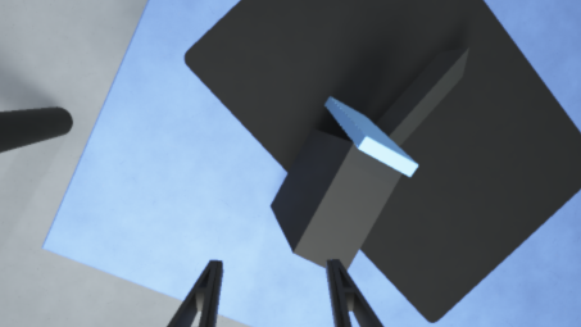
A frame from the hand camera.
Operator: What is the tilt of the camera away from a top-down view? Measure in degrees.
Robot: 14°
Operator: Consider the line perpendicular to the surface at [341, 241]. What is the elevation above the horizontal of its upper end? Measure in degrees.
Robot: 90°
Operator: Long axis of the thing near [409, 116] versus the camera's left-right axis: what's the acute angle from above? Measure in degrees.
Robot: 47°
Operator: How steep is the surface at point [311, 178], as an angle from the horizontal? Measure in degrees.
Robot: 90°
